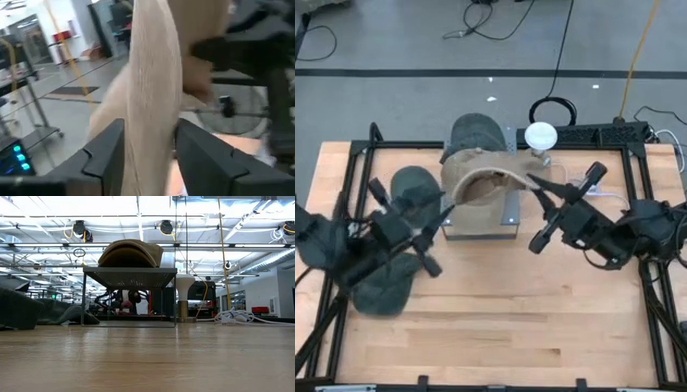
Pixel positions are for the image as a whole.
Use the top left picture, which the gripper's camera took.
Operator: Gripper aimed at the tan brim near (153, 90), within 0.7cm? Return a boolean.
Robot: False
